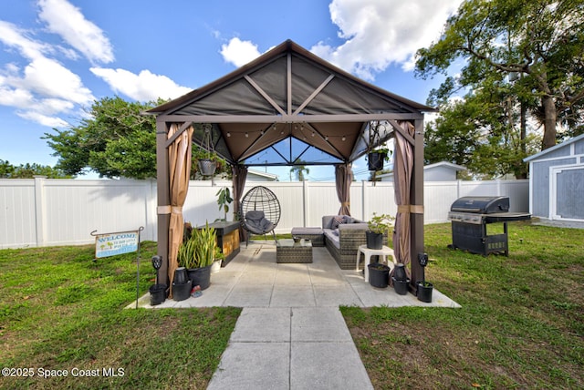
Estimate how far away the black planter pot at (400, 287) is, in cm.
269.3
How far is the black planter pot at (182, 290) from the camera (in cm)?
258.6
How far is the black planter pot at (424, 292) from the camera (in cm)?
249.4
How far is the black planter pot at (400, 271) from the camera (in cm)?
274.0
